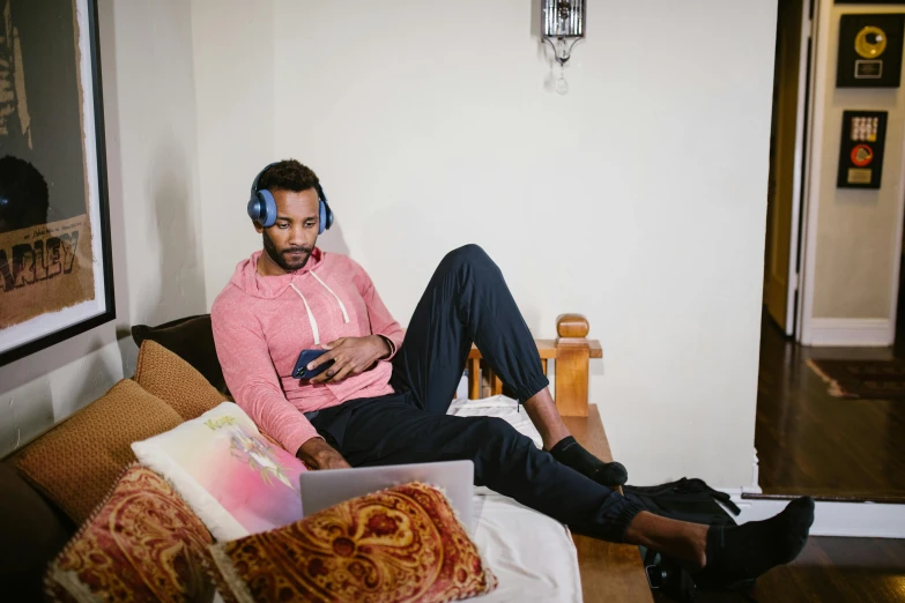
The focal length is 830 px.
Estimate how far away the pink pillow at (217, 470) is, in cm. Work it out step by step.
Opposite edges: (132, 444), (301, 517)
Actual size ~ 33.5 cm
Apparent size = sqrt((301 - 132)**2 + (517 - 444)**2) = 184 px
Distance = focal length * actual size / apparent size = 830 * 33.5 / 184 = 151.1 cm
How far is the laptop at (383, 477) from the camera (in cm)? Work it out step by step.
Opposite edges: (300, 496), (474, 496)
Actual size ~ 30.3 cm
Apparent size = 474 - 300 = 174 px
Distance = focal length * actual size / apparent size = 830 * 30.3 / 174 = 144.5 cm
